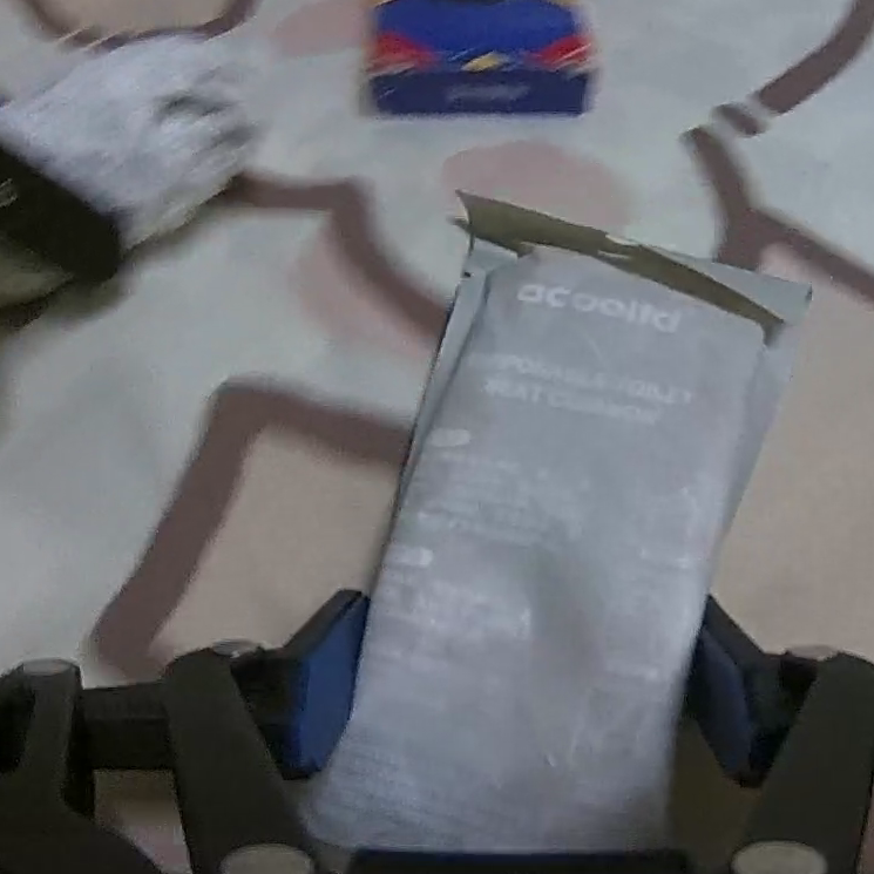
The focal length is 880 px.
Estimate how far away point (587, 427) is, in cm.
13.4
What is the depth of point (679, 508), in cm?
12.9
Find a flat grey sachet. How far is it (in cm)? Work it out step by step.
Location: (571, 456)
Edge pixels: (394, 518), (705, 598)
Apparent span = sqrt((705 - 394)**2 + (598 - 518)**2) = 321 px
Physical span ~ 4.8 cm
Depth = focal length * physical span / apparent span = 880 * 4.8 / 321 = 13.2 cm
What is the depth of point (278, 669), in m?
0.103
